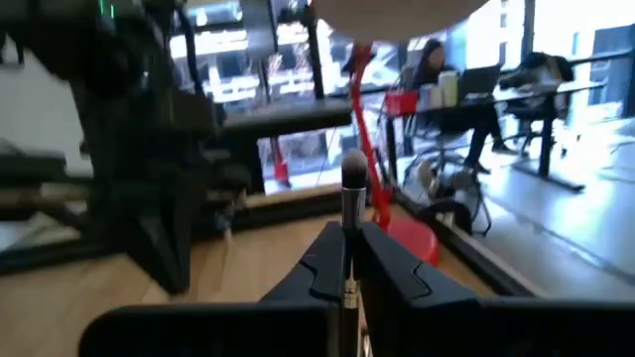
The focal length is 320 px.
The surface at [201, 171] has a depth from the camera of 10.5 in.
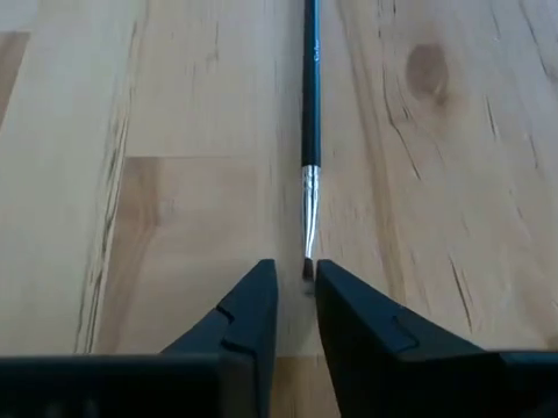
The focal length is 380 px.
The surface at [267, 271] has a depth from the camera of 3.7 in.
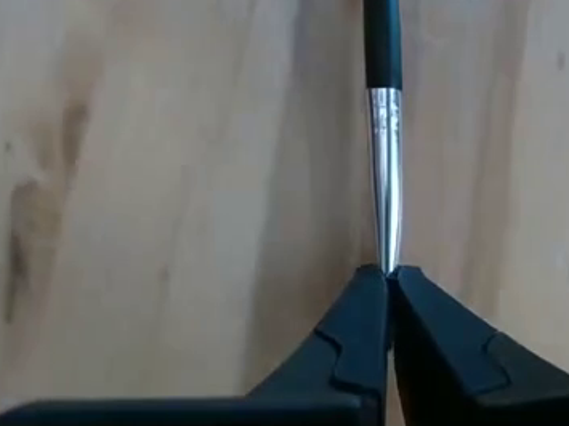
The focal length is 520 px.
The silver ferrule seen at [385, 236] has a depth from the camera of 4.2 in.
